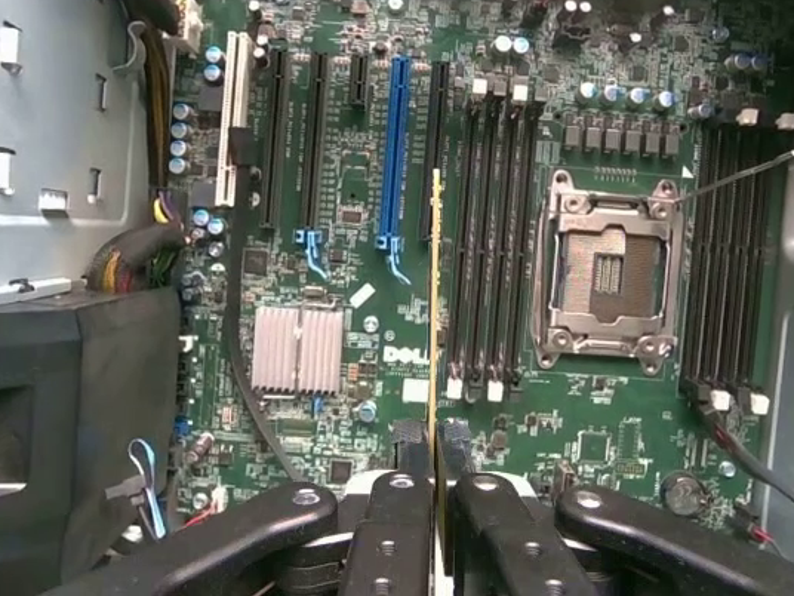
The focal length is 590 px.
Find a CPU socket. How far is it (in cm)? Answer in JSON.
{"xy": [611, 294], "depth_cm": 30.1}
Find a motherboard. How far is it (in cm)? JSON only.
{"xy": [571, 114], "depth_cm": 30.0}
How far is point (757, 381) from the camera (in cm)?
30.5
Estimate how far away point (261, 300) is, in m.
0.301
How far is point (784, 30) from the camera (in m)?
0.303
